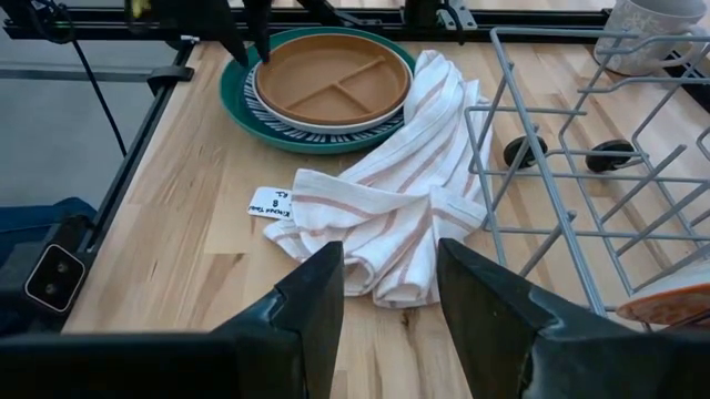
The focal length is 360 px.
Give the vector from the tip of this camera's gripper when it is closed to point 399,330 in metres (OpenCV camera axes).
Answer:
(0.026, 0.089, 0.184)

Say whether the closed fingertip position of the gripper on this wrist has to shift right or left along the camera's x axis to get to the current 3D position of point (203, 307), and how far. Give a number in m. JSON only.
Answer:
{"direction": "left", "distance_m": 0.138}

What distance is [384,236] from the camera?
309 millimetres

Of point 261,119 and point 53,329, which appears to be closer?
point 53,329

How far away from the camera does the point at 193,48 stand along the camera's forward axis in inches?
21.99

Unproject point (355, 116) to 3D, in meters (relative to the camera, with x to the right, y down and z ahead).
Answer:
(0.000, -0.093, 0.404)

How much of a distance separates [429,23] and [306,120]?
0.316m

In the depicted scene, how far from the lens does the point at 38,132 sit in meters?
1.550

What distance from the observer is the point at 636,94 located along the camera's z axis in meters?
0.506

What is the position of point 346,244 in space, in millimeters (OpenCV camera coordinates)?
(-8, 40, 319)

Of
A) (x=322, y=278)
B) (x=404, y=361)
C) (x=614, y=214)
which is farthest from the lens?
(x=614, y=214)

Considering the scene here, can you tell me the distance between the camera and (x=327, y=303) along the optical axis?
0.253 ft

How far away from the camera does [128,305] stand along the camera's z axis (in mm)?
300

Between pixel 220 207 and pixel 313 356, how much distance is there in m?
0.327

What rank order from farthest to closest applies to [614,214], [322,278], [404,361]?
[614,214] > [404,361] > [322,278]

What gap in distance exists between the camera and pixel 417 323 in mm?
298

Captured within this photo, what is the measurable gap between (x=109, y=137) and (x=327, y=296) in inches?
71.93

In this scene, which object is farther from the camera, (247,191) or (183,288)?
(247,191)

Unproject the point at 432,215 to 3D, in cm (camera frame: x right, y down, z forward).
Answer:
(6.3, 1.3, 29.9)

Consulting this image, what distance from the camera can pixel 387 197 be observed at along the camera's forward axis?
1.049 ft

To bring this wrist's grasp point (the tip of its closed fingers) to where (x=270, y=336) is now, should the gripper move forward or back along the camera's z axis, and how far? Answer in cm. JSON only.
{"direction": "back", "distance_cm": 5.5}

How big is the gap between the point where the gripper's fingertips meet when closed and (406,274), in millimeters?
157

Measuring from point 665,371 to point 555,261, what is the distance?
13.48 inches

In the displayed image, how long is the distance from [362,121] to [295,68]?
137mm

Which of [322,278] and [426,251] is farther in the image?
[426,251]

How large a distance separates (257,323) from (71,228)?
345 millimetres

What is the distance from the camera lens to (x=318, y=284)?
7.5 centimetres
